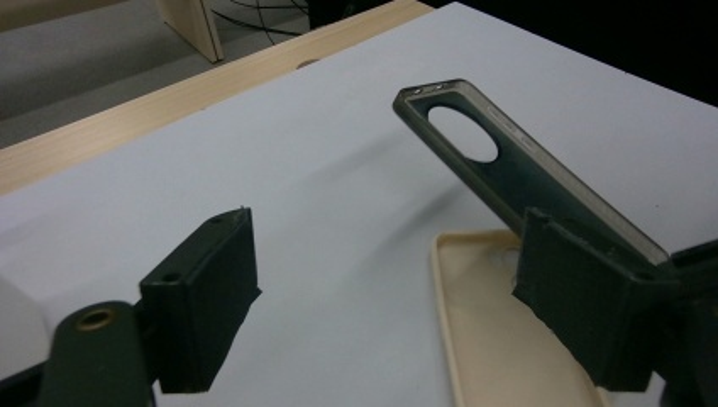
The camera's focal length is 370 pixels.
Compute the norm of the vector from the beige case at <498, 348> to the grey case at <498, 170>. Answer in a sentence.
That's roughly 4.3 inches.
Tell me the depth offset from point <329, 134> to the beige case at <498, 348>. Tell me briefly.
-4.8 inches, approximately.
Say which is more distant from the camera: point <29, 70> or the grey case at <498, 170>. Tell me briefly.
Point <29, 70>.
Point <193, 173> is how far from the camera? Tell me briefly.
Approximately 12.2 inches.
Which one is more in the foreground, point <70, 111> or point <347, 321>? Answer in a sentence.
Point <347, 321> is closest.
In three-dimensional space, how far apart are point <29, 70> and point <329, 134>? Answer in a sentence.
I'd say 79.5 inches.
